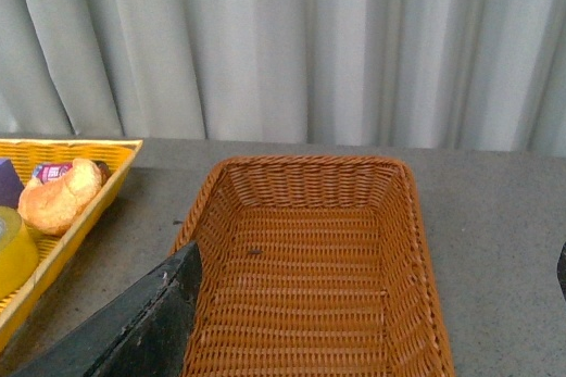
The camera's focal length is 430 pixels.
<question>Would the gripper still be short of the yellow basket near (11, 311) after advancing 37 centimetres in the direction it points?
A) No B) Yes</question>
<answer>A)</answer>
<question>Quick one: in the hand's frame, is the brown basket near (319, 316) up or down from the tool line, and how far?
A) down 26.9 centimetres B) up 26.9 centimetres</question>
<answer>A)</answer>
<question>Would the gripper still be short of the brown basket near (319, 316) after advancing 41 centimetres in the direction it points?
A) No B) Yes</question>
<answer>A)</answer>
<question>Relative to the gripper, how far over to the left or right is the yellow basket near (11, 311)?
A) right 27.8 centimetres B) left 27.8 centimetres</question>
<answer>B)</answer>
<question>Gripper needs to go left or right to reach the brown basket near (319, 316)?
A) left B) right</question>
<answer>A)</answer>
